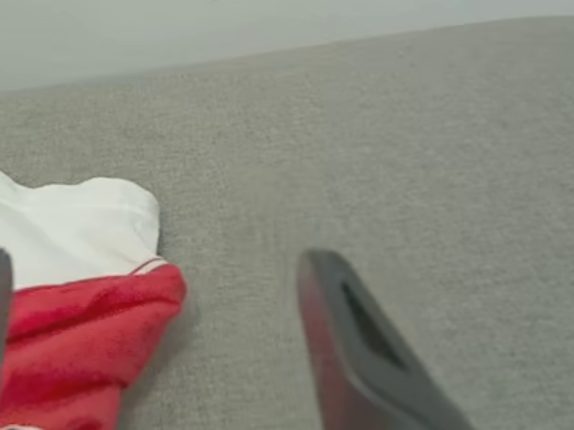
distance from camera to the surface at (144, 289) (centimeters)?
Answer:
Close to 23.7 centimeters.
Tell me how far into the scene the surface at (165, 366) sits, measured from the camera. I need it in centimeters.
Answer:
24.4 centimeters or so.
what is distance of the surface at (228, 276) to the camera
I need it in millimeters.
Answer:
279 millimeters.
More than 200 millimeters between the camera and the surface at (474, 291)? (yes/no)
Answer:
Yes.
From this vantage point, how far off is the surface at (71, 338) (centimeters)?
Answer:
The surface at (71, 338) sits about 21.3 centimeters away.
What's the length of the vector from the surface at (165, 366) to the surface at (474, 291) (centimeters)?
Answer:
It comes to 11.6 centimeters.
